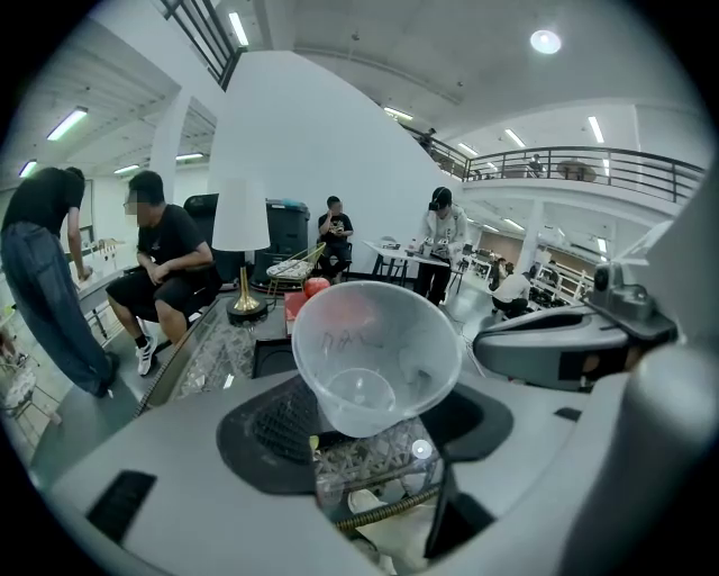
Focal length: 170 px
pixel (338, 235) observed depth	2.27 m
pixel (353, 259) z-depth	2.77 m
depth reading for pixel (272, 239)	1.67 m
